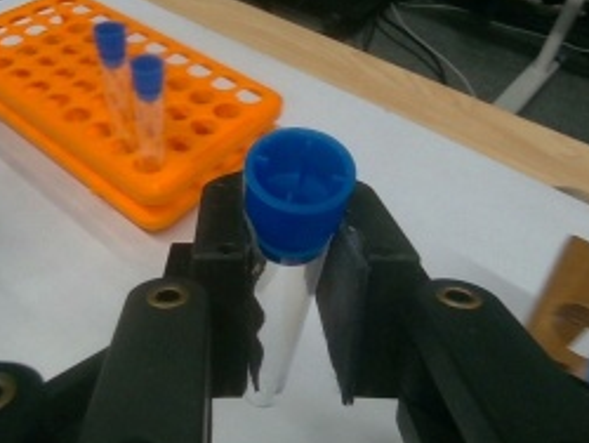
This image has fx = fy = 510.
To reach the orange rack at pixel [22, 55], does the blue cap at pixel [300, 163] need to go left or right, judging by the image? -> left
Does moving the test tube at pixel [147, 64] to where the blue cap at pixel [300, 163] is mean moving it farther from the camera or closer to the camera? -> closer
The test tube is the destination. Which way should the orange rack at pixel [22, 55] be pushed: left or right? -> right
With respect to the camera, is the orange rack at pixel [22, 55] moved farther or closer when it's brought to the test tube? -> closer
To put the blue cap at pixel [300, 163] at the orange rack at pixel [22, 55], which way in the frame must it move? Answer with up or down. -> up
Quick check: is the blue cap at pixel [300, 163] more than 0.033 m wide? True or false? -> False
The blue cap at pixel [300, 163] is the goal: which vertical direction on screen gets the test tube there? -> down
